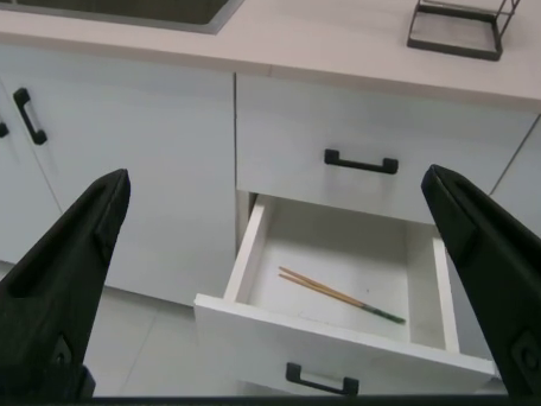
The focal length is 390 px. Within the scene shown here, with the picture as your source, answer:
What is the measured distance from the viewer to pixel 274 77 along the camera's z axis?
1.608 feet

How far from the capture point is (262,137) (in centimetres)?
57.3

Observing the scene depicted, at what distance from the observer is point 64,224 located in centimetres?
9.5

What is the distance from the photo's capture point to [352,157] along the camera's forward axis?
56.9cm

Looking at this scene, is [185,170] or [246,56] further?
[185,170]

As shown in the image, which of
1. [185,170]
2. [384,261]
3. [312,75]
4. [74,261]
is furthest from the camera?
[384,261]

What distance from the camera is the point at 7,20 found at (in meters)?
0.55

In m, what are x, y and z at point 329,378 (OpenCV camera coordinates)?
(0.084, 0.251, 0.549)

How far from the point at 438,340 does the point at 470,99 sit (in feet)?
1.10

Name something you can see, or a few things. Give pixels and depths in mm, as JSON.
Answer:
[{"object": "open drawer", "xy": [349, 242], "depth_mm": 807}]

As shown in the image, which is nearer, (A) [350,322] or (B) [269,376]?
(B) [269,376]

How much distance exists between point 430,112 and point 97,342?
0.92m

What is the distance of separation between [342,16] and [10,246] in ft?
3.06

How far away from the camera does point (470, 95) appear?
461 millimetres

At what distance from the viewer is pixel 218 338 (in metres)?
0.54

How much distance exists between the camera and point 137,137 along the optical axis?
0.62 metres

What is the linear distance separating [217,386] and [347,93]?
745 mm

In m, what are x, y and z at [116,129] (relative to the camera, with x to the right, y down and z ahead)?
(-0.252, -0.119, 0.618)
